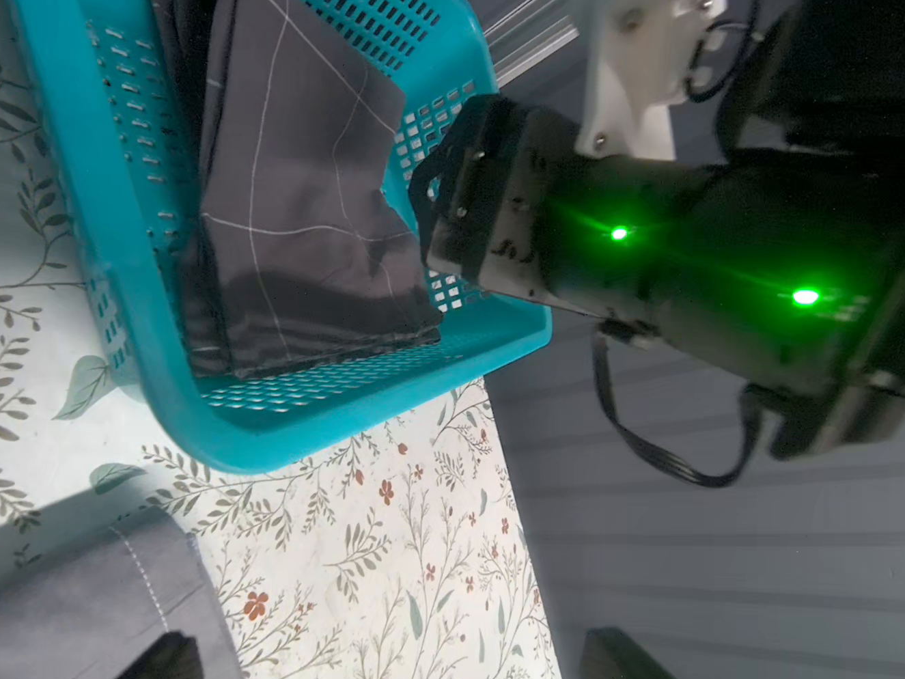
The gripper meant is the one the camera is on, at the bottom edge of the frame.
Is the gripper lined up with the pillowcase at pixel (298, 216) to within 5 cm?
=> No.
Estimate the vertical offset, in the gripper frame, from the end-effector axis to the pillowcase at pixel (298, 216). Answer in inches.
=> Up: 2.0 in.
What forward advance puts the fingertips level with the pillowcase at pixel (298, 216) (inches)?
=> About 9.1 in.
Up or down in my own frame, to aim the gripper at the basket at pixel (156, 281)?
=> Up.
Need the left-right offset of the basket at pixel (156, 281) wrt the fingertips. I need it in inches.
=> Left: 2.5 in.
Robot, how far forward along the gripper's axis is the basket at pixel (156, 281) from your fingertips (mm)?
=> About 63 mm.
